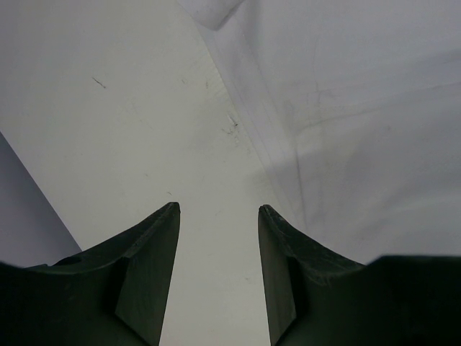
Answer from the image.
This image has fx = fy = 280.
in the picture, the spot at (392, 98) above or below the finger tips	above
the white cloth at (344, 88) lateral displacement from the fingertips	right 7 cm
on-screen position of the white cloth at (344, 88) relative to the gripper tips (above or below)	above
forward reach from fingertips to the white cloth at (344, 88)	6 cm
